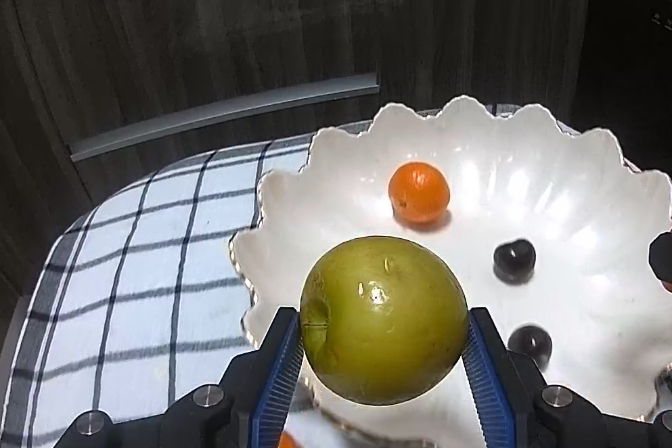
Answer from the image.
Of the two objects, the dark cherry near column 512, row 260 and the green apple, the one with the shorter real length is the dark cherry.
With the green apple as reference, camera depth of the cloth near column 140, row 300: farther.
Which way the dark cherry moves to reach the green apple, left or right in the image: left.
